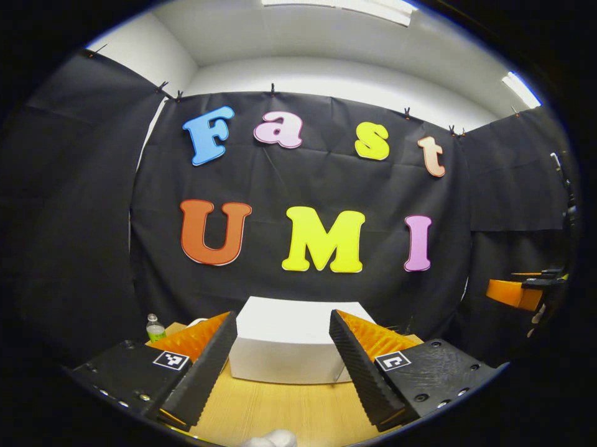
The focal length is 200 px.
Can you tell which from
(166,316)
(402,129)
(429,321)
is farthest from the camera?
(402,129)

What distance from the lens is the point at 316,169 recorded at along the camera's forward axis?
792 millimetres

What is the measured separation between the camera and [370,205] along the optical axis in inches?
31.44

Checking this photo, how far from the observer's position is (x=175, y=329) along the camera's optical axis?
0.561 metres

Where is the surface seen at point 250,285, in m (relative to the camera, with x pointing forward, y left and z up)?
(0.714, 0.184, -0.270)

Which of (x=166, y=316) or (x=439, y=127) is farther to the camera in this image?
(x=439, y=127)

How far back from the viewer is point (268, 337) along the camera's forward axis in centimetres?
36.9

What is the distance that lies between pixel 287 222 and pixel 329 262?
242mm

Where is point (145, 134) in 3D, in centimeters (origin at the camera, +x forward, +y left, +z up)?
(60.3, 67.9, 46.0)

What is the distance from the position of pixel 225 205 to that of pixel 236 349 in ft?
1.887

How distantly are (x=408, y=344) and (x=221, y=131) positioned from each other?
0.952 meters

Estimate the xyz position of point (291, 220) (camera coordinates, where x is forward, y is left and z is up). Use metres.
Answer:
(0.762, 0.027, 0.012)

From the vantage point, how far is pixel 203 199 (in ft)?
2.372

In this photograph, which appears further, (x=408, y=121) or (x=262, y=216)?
(x=408, y=121)

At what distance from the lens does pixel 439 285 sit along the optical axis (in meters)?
0.746

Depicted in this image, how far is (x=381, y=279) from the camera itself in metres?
0.752

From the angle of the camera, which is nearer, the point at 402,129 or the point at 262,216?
the point at 262,216

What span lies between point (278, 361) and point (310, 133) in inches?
36.69

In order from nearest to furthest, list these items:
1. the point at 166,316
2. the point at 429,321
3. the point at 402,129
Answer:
1. the point at 166,316
2. the point at 429,321
3. the point at 402,129

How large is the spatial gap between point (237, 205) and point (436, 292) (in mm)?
1022

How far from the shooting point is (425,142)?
83.6 cm

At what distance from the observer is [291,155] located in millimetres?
785

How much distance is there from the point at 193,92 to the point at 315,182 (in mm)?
923
